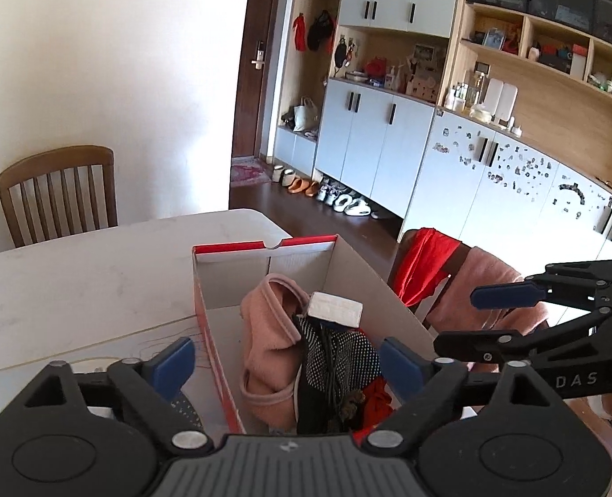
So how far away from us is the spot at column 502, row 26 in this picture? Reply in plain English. From the viewpoint of this photo, the spot at column 502, row 26 is 1402 mm away.
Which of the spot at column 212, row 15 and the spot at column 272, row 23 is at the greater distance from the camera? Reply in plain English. When the spot at column 212, row 15 and the spot at column 272, row 23 are compared by camera distance, the farther is the spot at column 272, row 23.
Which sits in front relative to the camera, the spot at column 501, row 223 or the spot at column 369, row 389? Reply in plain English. In the depth comparison of the spot at column 501, row 223 and the spot at column 369, row 389, the closer one is the spot at column 369, row 389.
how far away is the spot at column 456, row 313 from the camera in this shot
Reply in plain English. In camera coordinates, the spot at column 456, row 313 has a depth of 673 mm.
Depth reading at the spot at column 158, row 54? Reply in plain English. The spot at column 158, row 54 appears at a camera distance of 984 mm.
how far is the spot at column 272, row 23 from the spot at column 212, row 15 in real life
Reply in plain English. The distance of the spot at column 212, row 15 from the spot at column 272, row 23 is about 2012 mm.
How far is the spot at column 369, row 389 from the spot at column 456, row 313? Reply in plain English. The segment joining the spot at column 369, row 389 and the spot at column 456, row 313 has a length of 427 mm.
